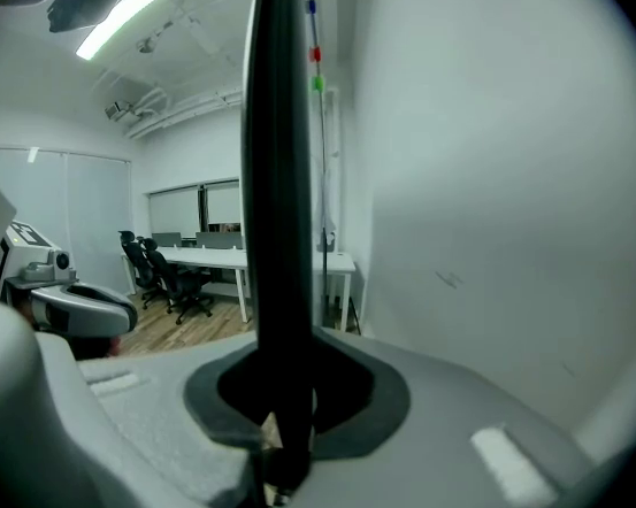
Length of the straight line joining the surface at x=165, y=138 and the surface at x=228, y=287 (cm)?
319.8 centimeters
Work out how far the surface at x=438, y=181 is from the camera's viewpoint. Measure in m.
0.536 meters
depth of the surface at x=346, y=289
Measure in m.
1.794 meters
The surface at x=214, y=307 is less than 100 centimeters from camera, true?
no
